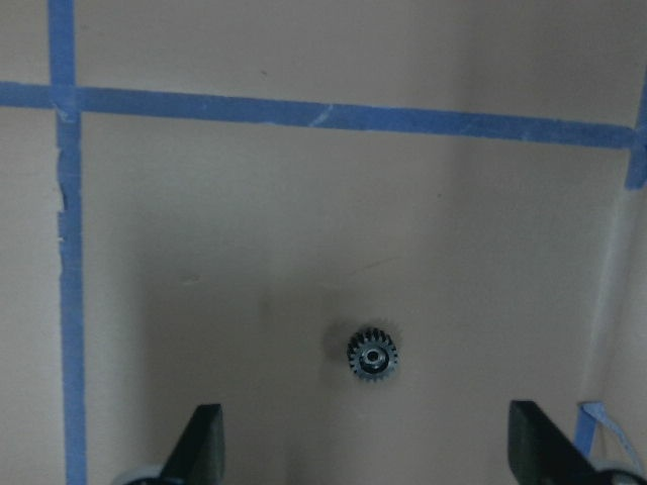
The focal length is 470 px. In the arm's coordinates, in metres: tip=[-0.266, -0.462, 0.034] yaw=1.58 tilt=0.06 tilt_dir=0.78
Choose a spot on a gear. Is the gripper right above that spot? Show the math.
Gear: at (371, 353)
Going straight down, the gripper lands at: (350, 356)
Error right in the image: about 0.009 m
Error up in the image: about 0.000 m
Image right, in the arm's axes = (cos(yaw), sin(yaw)) = (cos(1.58), sin(1.58)) = (-0.009, 1.000)
Image up, in the arm's axes = (-sin(yaw), cos(yaw)) = (-1.000, -0.009)
Move = error right * image right + error up * image up = 0.009 * (-0.009, 1.000) + 0.000 * (-1.000, -0.009) = (0.000, 0.009) m
New position = tip + move = (-0.266, -0.462) + (0.000, 0.009) = (-0.266, -0.453) m
Length of the move = sqrt(0.000^2 + 0.009^2) = 0.009 m
Lined up (within 0.02 m)? 0.009 < 0.02, so yes
